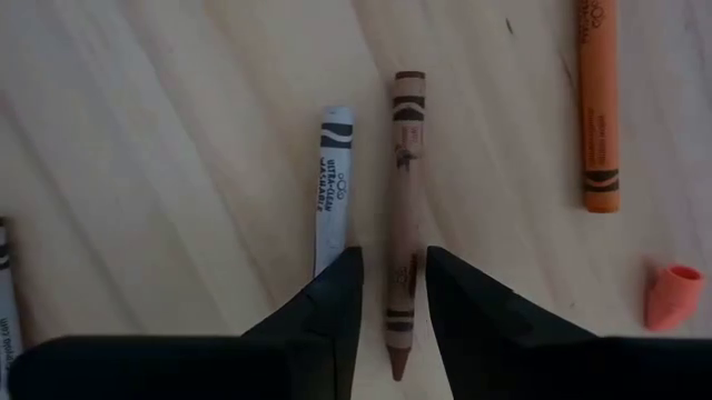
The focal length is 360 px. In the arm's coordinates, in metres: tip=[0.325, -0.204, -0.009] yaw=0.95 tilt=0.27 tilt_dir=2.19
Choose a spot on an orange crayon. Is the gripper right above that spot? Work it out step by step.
Orange crayon: at (597, 106)
Going straight down, the gripper lands at: (394, 263)
Offset right in the image ~ 0.053 m
Offset up in the image ~ 0.046 m
Image right, in the arm's axes = (cos(yaw), sin(yaw)) = (cos(0.95), sin(0.95)) = (0.582, 0.813)
Image up, in the arm's axes = (-sin(yaw), cos(yaw)) = (-0.813, 0.582)
Move = offset right * image right + offset up * image up = 0.053 * (0.582, 0.813) + 0.046 * (-0.813, 0.582) = (-0.007, 0.070) m
New position = tip + move = (0.325, -0.204) + (-0.007, 0.070) = (0.318, -0.134) m
Length of the move = sqrt((-0.007)**2 + 0.070**2) = 0.070 m
Lined up (within 0.02 m)? 0.070 >= 0.02, so no
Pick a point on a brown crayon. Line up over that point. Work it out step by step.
Brown crayon: at (406, 200)
Going straight down, the gripper lands at: (394, 263)
Offset right in the image ~ 0.000 m
Offset up in the image ~ 0.020 m
Image right, in the arm's axes = (cos(yaw), sin(yaw)) = (cos(0.95), sin(0.95)) = (0.582, 0.813)
Image up, in the arm's axes = (-sin(yaw), cos(yaw)) = (-0.813, 0.582)
Move = offset right * image right + offset up * image up = 0.000 * (0.582, 0.813) + 0.020 * (-0.813, 0.582) = (-0.016, 0.012) m
New position = tip + move = (0.325, -0.204) + (-0.016, 0.012) = (0.309, -0.192) m
Length of the move = sqrt((-0.016)**2 + 0.012**2) = 0.02000 m
Already lined up (within 0.02 m)? 0.02000 >= 0.02, so no
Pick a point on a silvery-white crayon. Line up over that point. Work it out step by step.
Silvery-white crayon: at (332, 183)
Going straight down, the gripper lands at: (394, 263)
Offset right in the image ~ -0.019 m
Offset up in the image ~ 0.025 m
Image right, in the arm's axes = (cos(yaw), sin(yaw)) = (cos(0.95), sin(0.95)) = (0.582, 0.813)
Image up, in the arm's axes = (-sin(yaw), cos(yaw)) = (-0.813, 0.582)
Move = offset right * image right + offset up * image up = -0.019 * (0.582, 0.813) + 0.025 * (-0.813, 0.582) = (-0.031, -0.001) m
New position = tip + move = (0.325, -0.204) + (-0.031, -0.001) = (0.294, -0.205) m
Length of the move = sqrt((-0.031)**2 + (-0.001)**2) = 0.031 m
Already lined up (within 0.02 m)? 0.031 >= 0.02, so no
